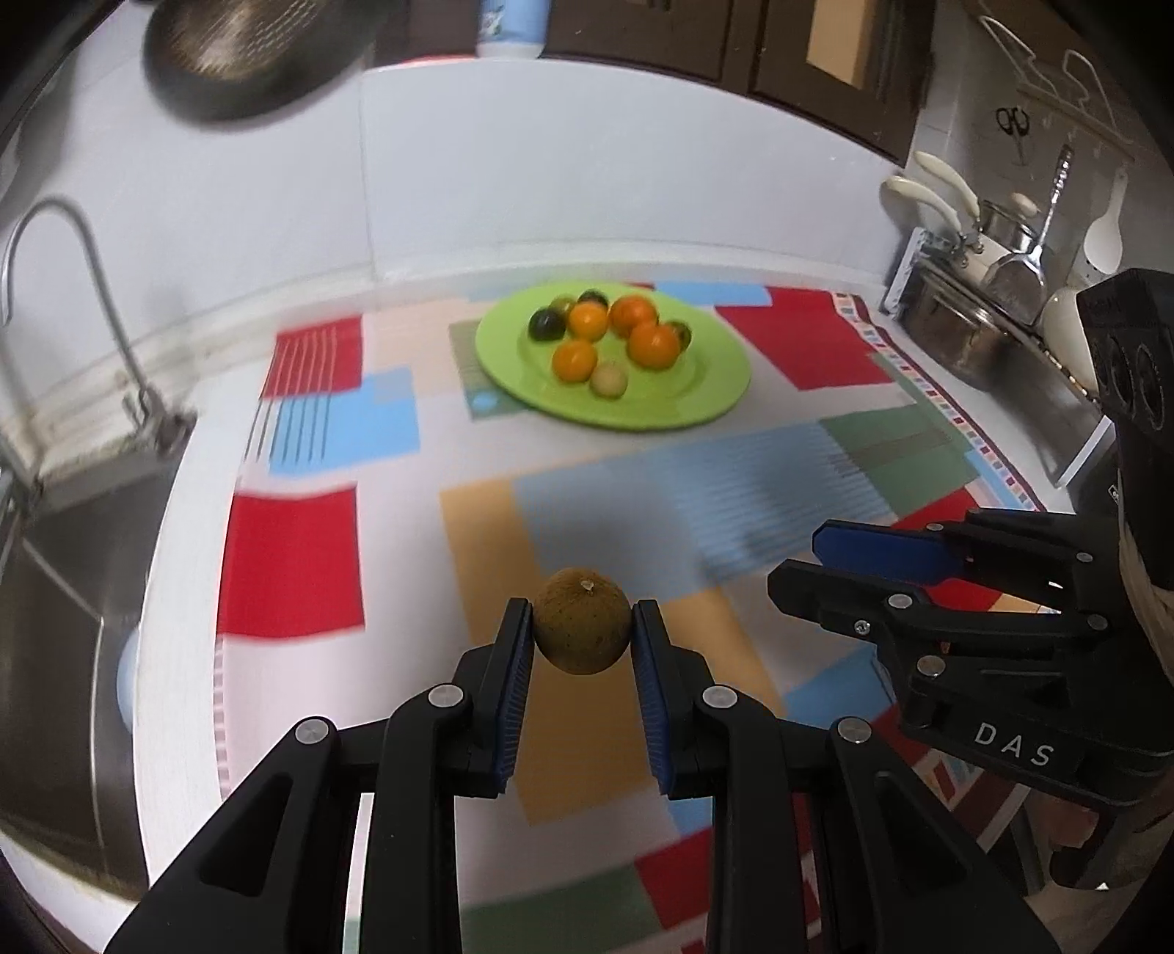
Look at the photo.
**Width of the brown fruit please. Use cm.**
2.5 cm

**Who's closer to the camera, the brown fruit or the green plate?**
the brown fruit

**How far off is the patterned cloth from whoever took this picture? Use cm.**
20.6 cm

